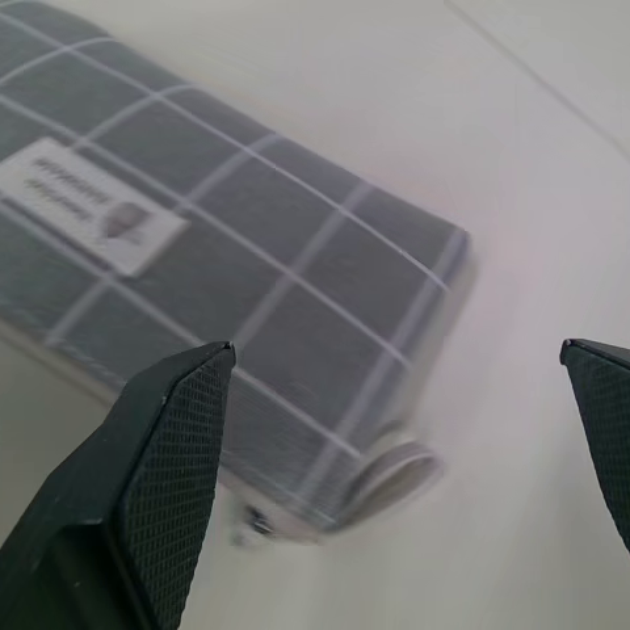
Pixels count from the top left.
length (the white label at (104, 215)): 5.3 cm
